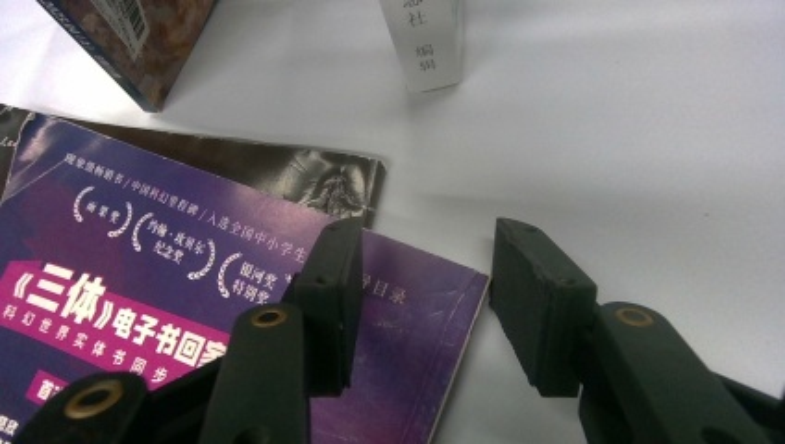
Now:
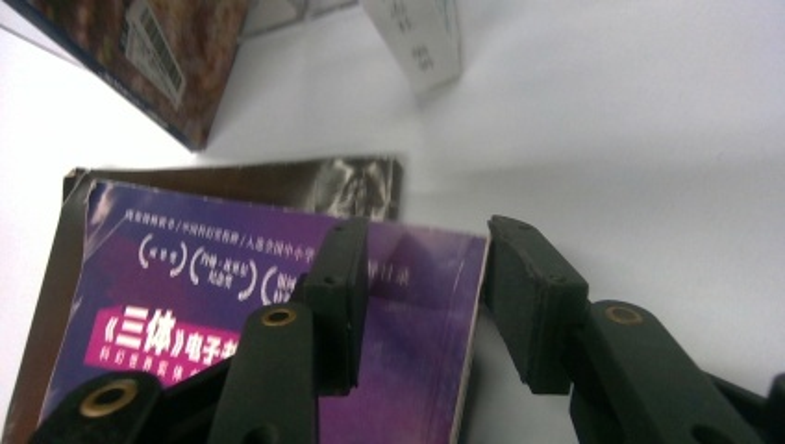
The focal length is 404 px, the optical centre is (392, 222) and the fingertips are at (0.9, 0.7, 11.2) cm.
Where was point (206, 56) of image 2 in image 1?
[177, 6]
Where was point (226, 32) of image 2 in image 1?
out of view
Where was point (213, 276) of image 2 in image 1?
[161, 246]
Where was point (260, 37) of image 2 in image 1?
out of view
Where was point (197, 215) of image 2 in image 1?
[151, 176]
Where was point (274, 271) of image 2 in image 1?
[239, 255]
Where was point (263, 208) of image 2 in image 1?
[232, 183]
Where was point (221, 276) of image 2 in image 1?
[170, 248]
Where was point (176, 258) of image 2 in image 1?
[119, 218]
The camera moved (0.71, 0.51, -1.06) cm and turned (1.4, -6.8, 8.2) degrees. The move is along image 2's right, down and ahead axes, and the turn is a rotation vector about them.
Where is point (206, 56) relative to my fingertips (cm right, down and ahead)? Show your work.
Same point in image 1: (177, 6)
Lens distortion: small
Corrected for the turn = (177, 6) rotated by (-1.4, 6.8, -8.2) degrees = (212, 57)
Parallax in x = 212 − 206 = 6 px, too small to triangulate
Depth by eye ≈ 18.6 cm
Right of the camera = (x − centre x) × depth / focal length = (206 − 392) × 18.6 / 404 = -8.6 cm
Down from the camera = (y − centre y) × depth / focal length = (56 − 222) × 18.6 / 404 = -7.6 cm
Offset = (right, down, depth) − fingertips = (-8.6, -7.6, 18.6) − (0.9, 0.7, 11.2) = (-9.5, -8.3, 7.4) cm
Would the fingertips close on that exact spot? no
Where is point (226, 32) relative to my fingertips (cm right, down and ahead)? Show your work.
Same point in image 1: out of view, so can't triangulate
Depth by eye ≈ 19.1 cm
Right of the camera = (x − centre x) × depth / focal length = (226 − 392) × 19.1 / 404 = -7.8 cm
Down from the camera = (y − centre y) × depth / focal length = (32 − 222) × 19.1 / 404 = -9.0 cm
Offset = (right, down, depth) − fingertips = (-7.8, -9.0, 19.1) − (0.9, 0.7, 11.2) = (-8.7, -9.7, 7.9) cm
Would the fingertips close on that exact spot? no
